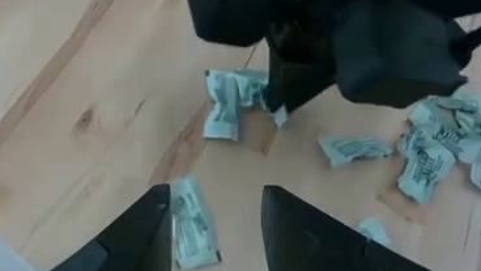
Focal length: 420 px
From where the fingers are now, what move reaches the single packet at (192, 223)? Give all three directions.
A) left 2 mm, up 98 mm, forward 145 mm
B) left 2 mm, down 98 mm, forward 145 mm
B)
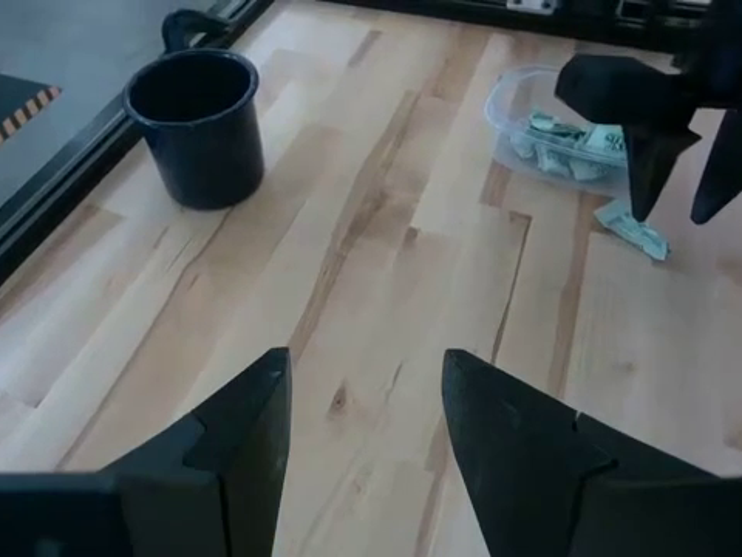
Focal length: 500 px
From where the fingers are now, what move reaches the round black cup at (195, 126)? Give all three directions.
A) right 100 mm, up 40 mm, forward 269 mm
B) left 100 mm, down 40 mm, forward 269 mm
C) left 100 mm, up 40 mm, forward 269 mm
D) right 100 mm, down 40 mm, forward 269 mm
C)
